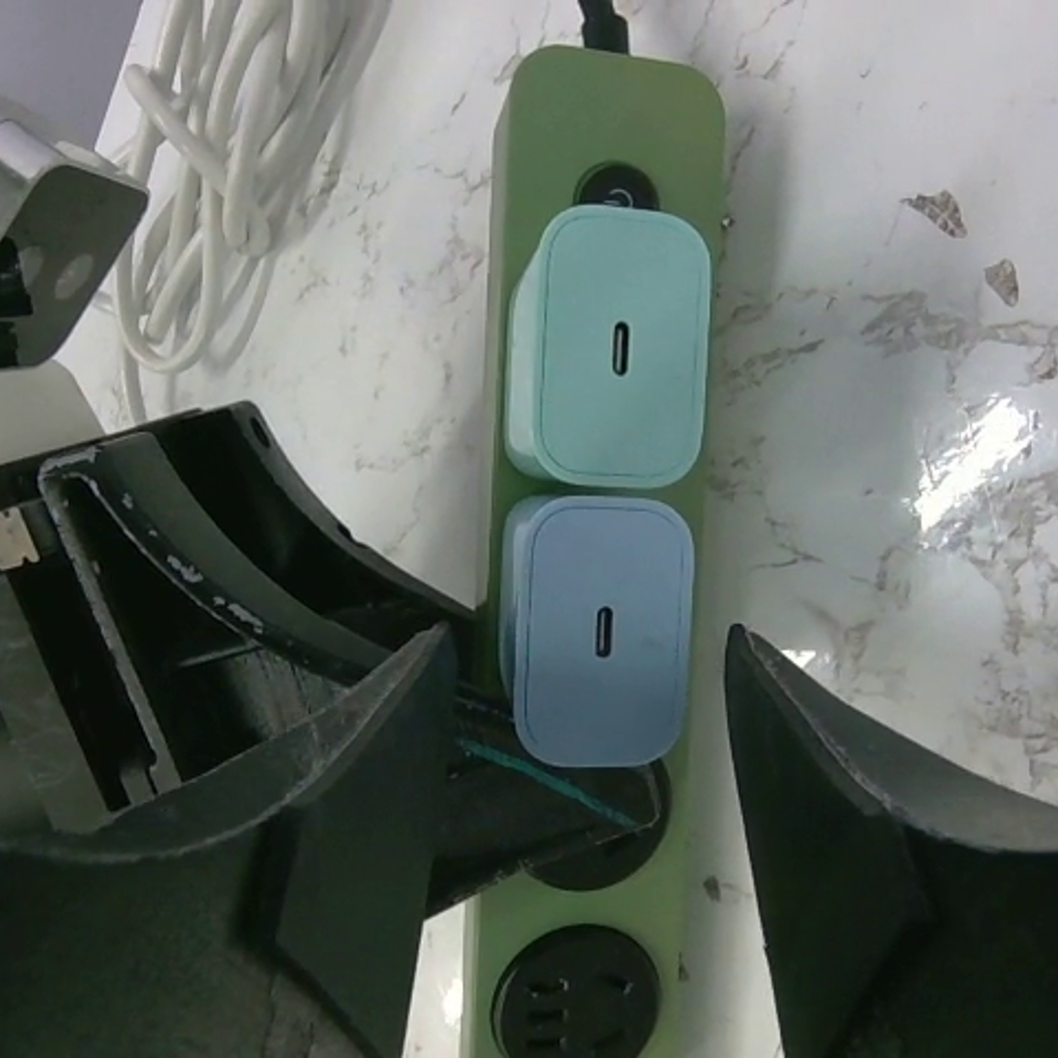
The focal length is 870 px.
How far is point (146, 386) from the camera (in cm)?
36.0
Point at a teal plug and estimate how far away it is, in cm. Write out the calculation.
Pixel: (609, 349)
Endpoints: (598, 486), (616, 209)
Apparent size = √((616 − 598)² + (486 − 209)²) = 278 px
Physical size ≈ 4.3 cm
Depth = focal length × physical size / apparent size = 870 × 4.3 / 278 = 13.5 cm
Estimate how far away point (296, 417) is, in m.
0.30
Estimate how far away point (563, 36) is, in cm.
22.9
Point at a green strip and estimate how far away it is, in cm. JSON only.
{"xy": [609, 122], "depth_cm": 17.1}
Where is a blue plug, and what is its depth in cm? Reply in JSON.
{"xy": [600, 629], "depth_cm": 13.5}
